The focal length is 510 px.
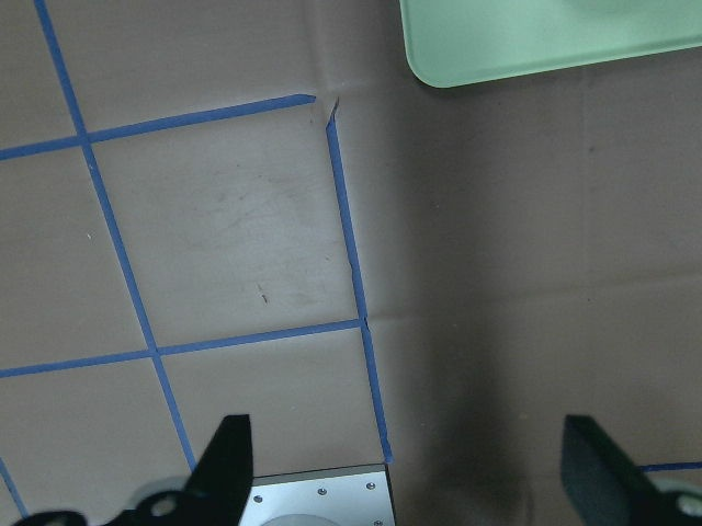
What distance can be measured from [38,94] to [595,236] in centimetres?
55.7

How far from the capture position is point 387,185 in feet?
1.662

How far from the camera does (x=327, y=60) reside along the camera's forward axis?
1.530 feet

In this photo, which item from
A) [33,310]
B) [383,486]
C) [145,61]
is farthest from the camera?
[383,486]

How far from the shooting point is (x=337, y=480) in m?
0.615

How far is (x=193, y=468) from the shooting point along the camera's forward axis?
0.635 metres

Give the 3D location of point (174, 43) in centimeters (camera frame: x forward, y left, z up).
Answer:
(46.2, 16.7, 19.8)

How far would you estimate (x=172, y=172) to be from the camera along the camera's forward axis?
1.654ft

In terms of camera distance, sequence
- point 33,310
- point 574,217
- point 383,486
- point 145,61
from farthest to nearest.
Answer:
point 383,486 > point 33,310 > point 574,217 > point 145,61

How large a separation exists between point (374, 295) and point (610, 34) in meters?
0.329

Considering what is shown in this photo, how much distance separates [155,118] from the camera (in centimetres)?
48.6

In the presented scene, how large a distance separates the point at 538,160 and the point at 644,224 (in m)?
0.131

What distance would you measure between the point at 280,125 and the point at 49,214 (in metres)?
0.255

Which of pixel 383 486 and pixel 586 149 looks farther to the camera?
pixel 383 486

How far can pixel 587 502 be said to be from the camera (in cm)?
12.4

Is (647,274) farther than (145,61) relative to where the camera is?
Yes

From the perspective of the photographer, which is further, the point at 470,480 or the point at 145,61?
the point at 470,480

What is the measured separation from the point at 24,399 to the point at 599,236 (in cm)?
67.1

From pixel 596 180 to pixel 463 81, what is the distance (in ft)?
0.539

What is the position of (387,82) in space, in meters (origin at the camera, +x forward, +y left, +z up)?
(0.473, -0.026, 0.165)

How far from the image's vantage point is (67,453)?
0.629m

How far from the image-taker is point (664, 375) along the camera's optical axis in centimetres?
57.5

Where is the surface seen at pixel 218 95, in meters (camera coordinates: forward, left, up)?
(0.478, 0.131, 0.155)
